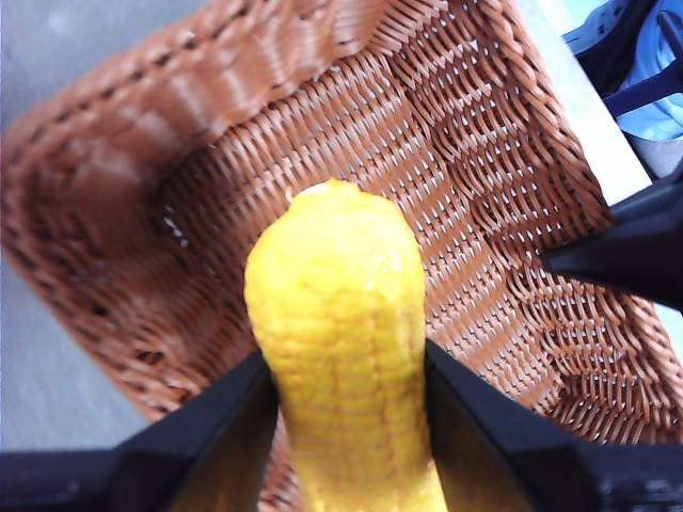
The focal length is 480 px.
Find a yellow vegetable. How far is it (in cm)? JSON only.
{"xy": [335, 277], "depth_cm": 11.1}
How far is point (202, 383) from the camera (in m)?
0.234
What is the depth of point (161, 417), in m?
0.112
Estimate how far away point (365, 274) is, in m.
0.112
